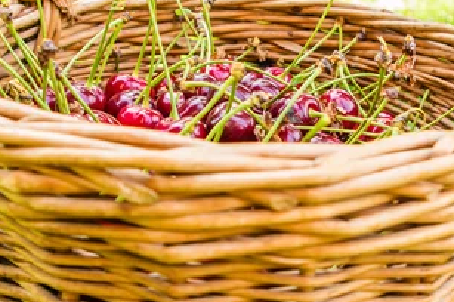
Input: What is the true length of the red cherry at (297, 110), not its size in pixels?
Output: About 2.3 cm.
Input: Give the depth of the red cherry at (297, 110) relative to the camera.
Output: About 51.1 cm.
